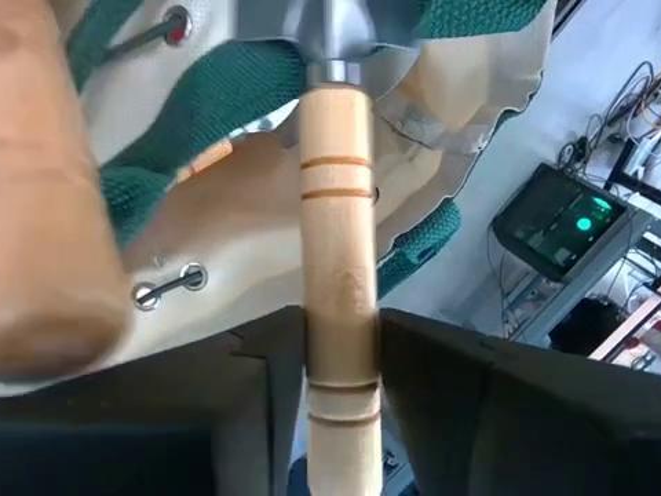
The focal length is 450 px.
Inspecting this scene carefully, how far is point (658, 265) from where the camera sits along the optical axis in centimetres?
278.8

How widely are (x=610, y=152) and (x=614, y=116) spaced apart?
280mm

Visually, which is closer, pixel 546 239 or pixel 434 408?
pixel 434 408

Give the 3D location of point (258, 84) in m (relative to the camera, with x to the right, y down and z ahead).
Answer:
(-0.016, -0.036, 0.099)

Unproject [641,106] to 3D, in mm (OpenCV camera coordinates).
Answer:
(2045, -933, 3085)

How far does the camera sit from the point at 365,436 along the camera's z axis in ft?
0.310

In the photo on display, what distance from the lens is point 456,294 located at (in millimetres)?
3077

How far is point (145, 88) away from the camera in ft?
0.336

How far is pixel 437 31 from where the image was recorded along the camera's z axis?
0.362ft

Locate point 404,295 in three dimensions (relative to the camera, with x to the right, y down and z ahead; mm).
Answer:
(427, 278, 2654)

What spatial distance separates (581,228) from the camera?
102.89 inches

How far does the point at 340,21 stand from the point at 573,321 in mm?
3261

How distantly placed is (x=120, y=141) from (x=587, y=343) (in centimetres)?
327.7

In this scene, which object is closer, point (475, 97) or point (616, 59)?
point (475, 97)

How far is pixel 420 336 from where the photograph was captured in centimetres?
7.8

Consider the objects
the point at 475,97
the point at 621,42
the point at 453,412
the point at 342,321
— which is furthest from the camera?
the point at 621,42

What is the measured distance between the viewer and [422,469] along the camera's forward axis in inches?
3.08

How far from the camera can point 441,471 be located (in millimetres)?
73

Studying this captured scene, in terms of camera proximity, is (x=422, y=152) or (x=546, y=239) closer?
(x=422, y=152)

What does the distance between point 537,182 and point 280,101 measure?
9.753 ft

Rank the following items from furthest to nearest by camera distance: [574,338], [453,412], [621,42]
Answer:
1. [574,338]
2. [621,42]
3. [453,412]

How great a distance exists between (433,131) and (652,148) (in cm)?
380.2

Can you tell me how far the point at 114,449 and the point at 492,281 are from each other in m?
3.485
